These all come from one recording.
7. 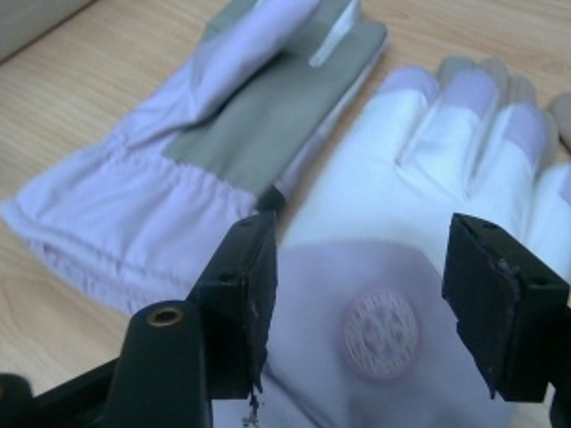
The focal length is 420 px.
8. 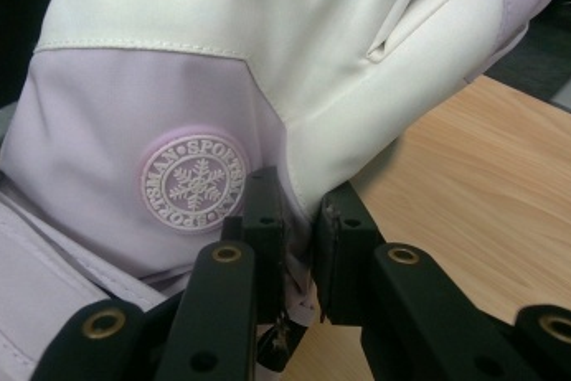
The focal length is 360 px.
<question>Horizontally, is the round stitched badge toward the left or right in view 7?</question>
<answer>right</answer>
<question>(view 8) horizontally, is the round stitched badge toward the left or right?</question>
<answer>left</answer>
